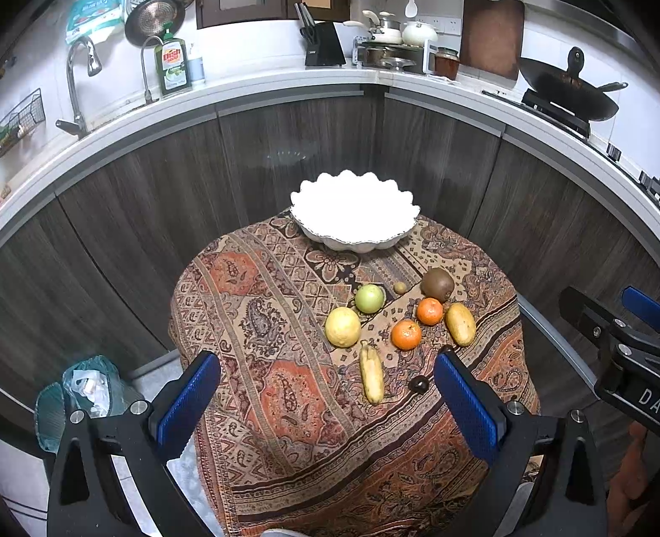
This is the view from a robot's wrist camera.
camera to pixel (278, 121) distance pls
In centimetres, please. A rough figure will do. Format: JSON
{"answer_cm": 54}
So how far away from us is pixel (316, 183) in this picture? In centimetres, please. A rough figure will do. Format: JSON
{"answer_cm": 63}
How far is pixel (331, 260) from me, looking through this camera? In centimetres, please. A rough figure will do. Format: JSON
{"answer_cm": 52}
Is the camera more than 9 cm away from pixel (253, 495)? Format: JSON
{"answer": true}
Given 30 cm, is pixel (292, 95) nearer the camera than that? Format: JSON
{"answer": false}
